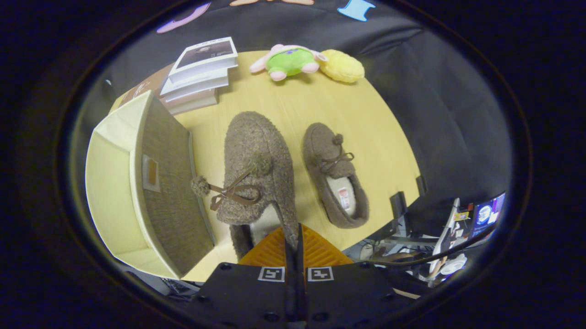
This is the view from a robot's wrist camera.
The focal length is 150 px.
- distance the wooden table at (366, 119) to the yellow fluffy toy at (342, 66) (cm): 21
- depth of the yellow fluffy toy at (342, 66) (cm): 34
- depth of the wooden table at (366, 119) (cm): 40
